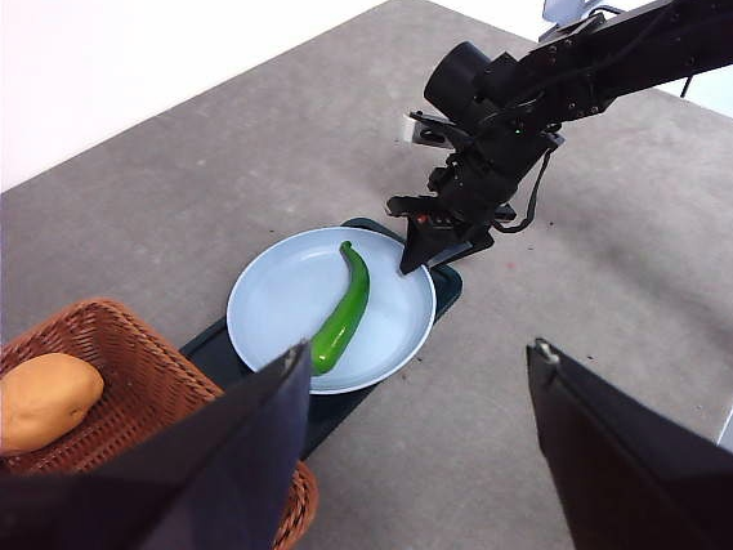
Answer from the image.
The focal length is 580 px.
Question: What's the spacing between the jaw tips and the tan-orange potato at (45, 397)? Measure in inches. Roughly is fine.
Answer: 17 in.

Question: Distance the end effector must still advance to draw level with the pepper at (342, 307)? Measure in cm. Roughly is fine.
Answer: 40 cm.

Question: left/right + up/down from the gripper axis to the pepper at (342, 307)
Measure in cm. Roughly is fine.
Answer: 8 cm to the left, then 19 cm down.

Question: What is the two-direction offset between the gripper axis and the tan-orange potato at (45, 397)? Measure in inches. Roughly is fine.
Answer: 11 in to the left, then 8 in down.

